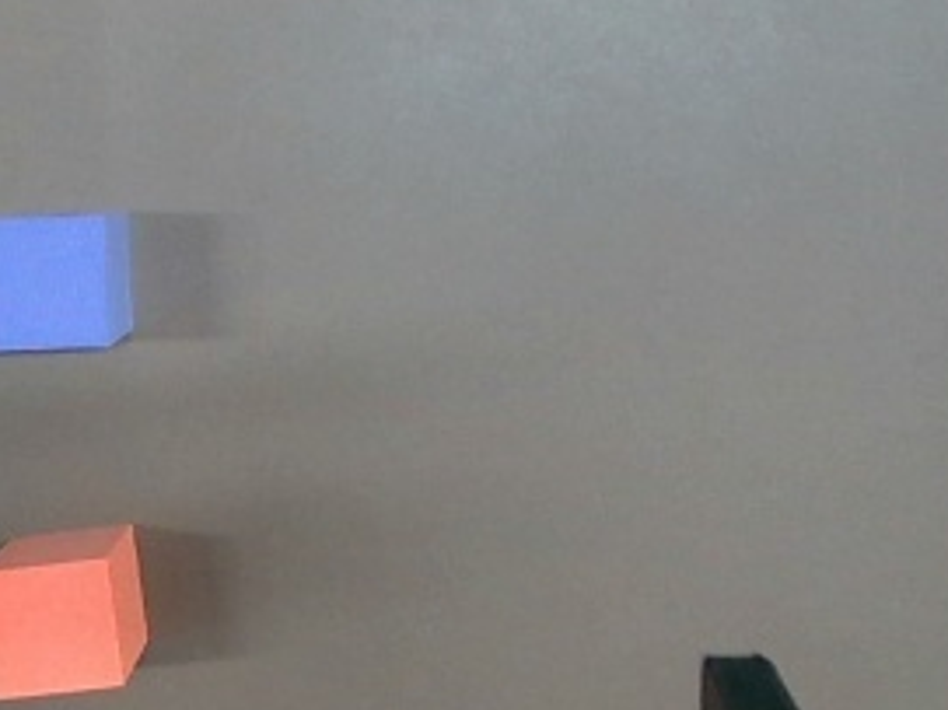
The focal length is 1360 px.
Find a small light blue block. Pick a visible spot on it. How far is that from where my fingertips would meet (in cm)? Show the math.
Where the fingertips would meet: at (304, 683), depth ~ 16.4 cm
Small light blue block: at (47, 271), depth ~ 61.0 cm
Ahead = object depth - fingertip depth = 61.0 - 16.4 = 44.6 cm
Right of the fingertips ~ -14.5 cm
Down from the fingertips ~ -2.4 cm
Distance = sqrt(ahead**2 + right**2 + down**2) = sqrt(44.6**2 + (-14.5)**2 + (-2.4)**2) = 47.0 cm
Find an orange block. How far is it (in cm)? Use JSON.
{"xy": [61, 596], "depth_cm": 61.8}
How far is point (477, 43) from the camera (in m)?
0.663
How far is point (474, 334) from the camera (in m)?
0.669
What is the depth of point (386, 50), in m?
0.664
